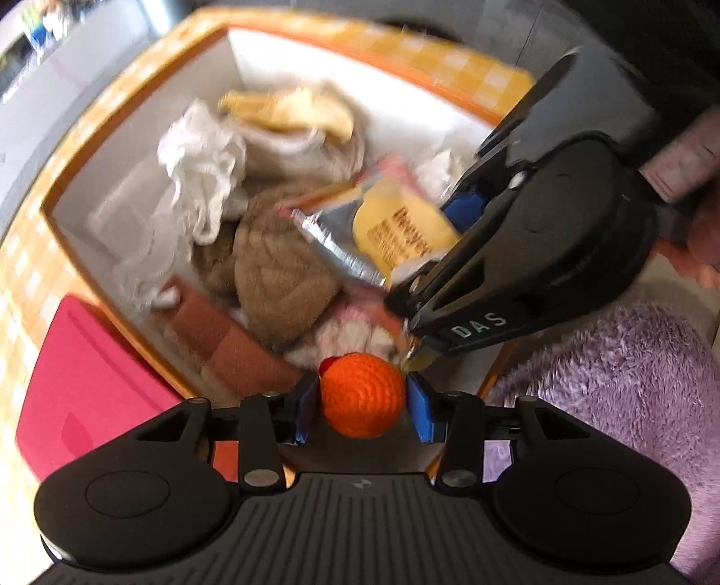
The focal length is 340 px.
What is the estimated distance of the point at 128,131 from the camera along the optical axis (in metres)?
0.169

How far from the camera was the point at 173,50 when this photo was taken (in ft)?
0.972

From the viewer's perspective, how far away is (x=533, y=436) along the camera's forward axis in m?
0.071

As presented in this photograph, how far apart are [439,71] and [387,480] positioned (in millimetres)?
348

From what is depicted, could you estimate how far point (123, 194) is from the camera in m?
0.197

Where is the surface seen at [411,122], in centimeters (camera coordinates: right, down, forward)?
(3.5, -12.3, 20.5)

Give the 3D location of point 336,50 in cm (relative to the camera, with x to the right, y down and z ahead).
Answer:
(-1.6, -16.5, 17.5)

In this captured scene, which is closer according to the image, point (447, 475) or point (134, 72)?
point (447, 475)

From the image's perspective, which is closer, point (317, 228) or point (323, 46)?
point (317, 228)

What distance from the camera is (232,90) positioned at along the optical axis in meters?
0.232

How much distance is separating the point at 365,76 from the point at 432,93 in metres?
0.049

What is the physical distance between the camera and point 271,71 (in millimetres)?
223

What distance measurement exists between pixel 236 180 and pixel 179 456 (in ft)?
0.458

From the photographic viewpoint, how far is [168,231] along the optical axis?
15.1 cm

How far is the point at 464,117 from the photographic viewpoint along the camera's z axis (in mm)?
174

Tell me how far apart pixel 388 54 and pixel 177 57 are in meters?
0.210

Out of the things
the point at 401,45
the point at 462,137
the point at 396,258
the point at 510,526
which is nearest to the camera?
the point at 510,526

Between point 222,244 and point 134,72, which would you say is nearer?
point 222,244

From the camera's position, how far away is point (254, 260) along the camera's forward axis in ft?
0.531

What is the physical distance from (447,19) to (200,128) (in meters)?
1.260

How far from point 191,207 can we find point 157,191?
0.123 meters

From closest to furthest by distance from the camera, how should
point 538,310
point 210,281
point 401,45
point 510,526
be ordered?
1. point 510,526
2. point 538,310
3. point 210,281
4. point 401,45

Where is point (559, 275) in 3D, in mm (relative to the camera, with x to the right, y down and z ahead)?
(48, -6, 71)
